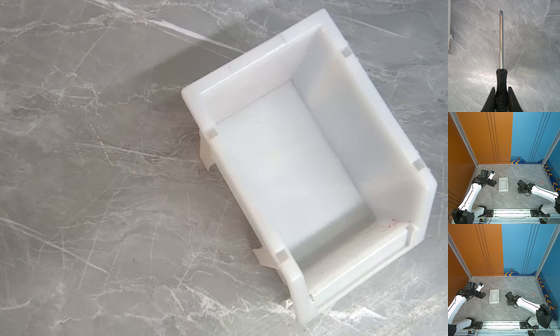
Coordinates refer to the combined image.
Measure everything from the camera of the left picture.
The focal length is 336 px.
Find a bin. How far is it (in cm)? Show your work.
Location: (252, 58)
Edge pixels: (241, 55), (380, 270)
Size in the image = √((380 - 241)² + (270 - 55)²) = 256 px
Real size ≈ 18.6 cm
Depth = focal length · real size / size in the image = 336 · 18.6 / 256 = 24.4 cm
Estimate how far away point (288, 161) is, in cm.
30.5
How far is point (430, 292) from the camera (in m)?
0.297
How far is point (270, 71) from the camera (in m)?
0.260
